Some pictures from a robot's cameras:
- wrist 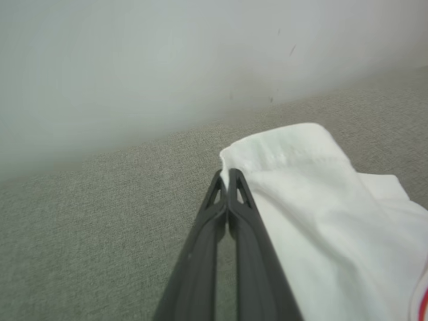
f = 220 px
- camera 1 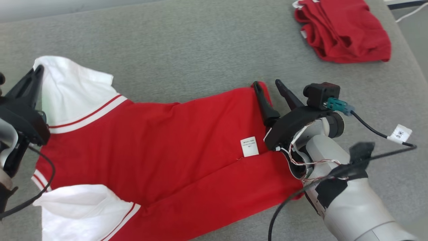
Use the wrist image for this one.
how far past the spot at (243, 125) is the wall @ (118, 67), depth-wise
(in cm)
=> Approximately 4.7 cm
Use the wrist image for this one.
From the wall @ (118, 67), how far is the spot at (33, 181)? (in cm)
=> Approximately 17.1 cm
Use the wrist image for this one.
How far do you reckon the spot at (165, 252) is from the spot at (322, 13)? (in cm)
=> Approximately 41.6 cm
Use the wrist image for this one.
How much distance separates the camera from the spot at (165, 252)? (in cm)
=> Approximately 13.9 cm
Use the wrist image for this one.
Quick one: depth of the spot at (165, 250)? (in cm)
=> Approximately 14.0 cm
